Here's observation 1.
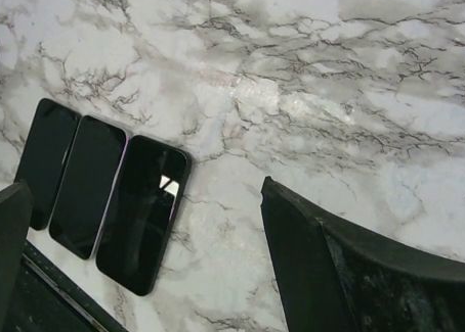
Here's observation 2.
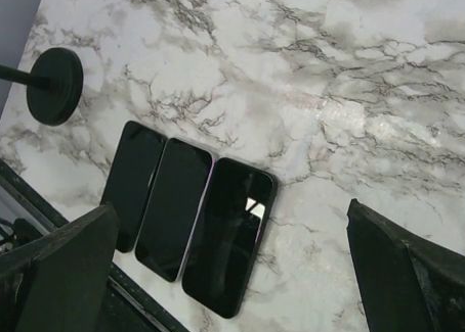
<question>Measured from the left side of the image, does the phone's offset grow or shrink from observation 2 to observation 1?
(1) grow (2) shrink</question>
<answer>2</answer>
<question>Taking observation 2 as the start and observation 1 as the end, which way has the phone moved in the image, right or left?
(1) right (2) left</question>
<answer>2</answer>
